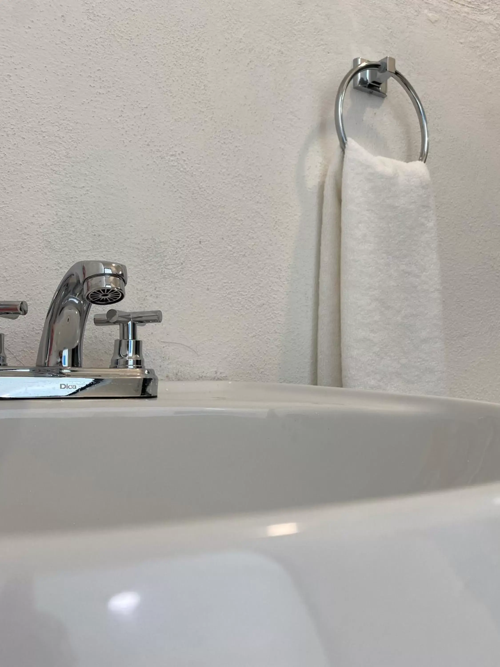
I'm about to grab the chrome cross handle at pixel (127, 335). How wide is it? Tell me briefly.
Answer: About 2.6 inches across.
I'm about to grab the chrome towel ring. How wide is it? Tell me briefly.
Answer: About 5.4 inches across.
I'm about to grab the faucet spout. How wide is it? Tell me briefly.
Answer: About 1.5 inches across.
